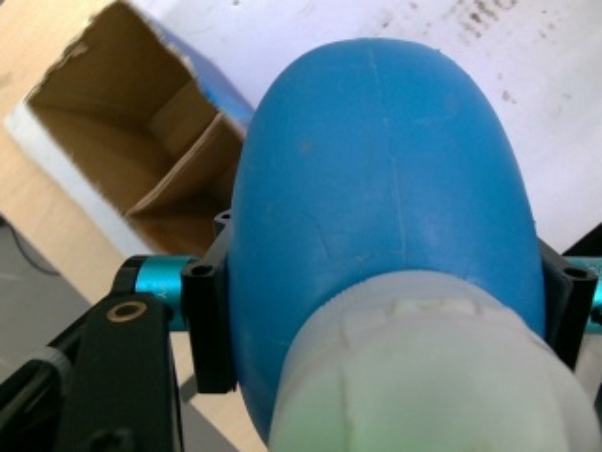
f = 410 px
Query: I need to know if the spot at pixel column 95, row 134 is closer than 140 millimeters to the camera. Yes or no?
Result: No.
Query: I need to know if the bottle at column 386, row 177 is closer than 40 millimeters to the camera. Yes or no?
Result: No.
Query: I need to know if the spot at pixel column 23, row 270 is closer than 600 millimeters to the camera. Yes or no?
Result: No.
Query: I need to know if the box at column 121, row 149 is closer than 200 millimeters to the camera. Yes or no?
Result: No.
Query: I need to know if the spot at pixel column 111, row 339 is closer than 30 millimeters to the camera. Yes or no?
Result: No.
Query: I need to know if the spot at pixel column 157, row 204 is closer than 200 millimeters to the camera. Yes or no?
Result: No.
